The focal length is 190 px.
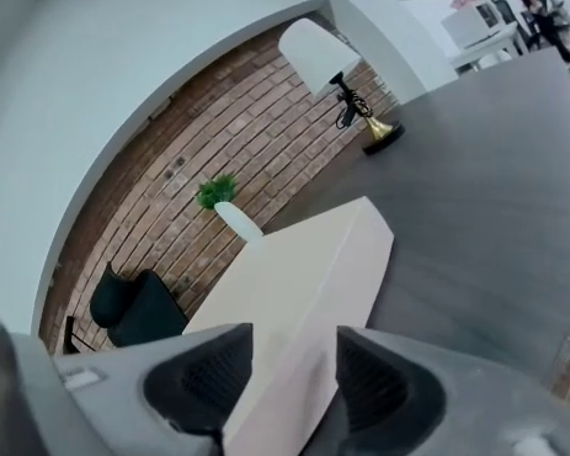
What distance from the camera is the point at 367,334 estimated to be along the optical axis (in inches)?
2.70

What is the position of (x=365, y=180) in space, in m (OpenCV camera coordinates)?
(0.173, -0.104, 0.377)

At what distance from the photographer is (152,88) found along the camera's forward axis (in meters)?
0.519

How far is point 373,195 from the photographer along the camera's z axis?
30.2cm

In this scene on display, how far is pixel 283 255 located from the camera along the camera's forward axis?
215mm

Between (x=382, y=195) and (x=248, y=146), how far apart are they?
0.642 m

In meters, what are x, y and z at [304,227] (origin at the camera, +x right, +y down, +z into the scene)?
(0.024, -0.001, 0.227)

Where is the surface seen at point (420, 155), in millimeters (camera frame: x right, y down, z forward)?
(239, -130, 272)

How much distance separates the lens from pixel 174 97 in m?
0.655

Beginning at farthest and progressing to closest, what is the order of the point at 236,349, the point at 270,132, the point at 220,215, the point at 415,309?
the point at 270,132, the point at 220,215, the point at 415,309, the point at 236,349

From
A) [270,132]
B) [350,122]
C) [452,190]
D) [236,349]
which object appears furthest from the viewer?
[270,132]

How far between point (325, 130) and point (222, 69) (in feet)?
1.810

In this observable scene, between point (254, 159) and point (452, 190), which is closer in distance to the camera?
point (452, 190)

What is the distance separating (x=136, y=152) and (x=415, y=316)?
100.6 centimetres

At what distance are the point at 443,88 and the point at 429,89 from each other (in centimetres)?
34.1

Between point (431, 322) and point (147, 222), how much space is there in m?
0.942

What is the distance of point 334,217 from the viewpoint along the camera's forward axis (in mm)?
184

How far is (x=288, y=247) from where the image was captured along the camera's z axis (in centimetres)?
22.1

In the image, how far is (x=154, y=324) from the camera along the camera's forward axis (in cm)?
63.7

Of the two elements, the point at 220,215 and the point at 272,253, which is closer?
the point at 272,253

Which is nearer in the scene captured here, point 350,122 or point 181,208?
point 350,122

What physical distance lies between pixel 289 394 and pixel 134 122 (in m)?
0.922

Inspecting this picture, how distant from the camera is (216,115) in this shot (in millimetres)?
706
